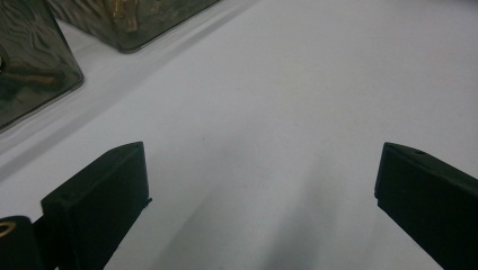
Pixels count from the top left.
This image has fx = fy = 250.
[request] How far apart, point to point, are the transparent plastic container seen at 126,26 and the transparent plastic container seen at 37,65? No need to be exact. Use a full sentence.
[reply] In the real scene, the transparent plastic container seen at 126,26 and the transparent plastic container seen at 37,65 are separated by 7 cm, point to point.
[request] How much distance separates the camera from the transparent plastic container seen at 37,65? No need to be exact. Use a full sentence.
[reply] The scene depth at the transparent plastic container seen at 37,65 is 15 cm.
